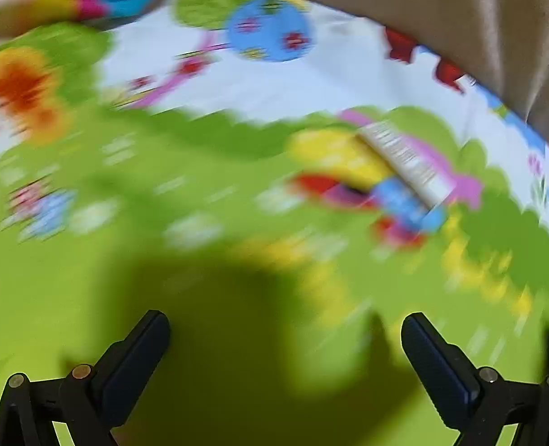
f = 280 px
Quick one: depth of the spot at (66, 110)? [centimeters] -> approx. 17.0 centimeters
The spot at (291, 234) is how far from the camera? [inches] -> approx. 5.8 inches
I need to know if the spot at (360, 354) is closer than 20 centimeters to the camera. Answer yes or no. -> yes
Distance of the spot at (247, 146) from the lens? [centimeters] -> approx. 17.9 centimeters
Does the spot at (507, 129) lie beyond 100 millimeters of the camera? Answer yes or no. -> yes
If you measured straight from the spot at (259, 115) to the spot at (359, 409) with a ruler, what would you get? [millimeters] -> approx. 200 millimeters
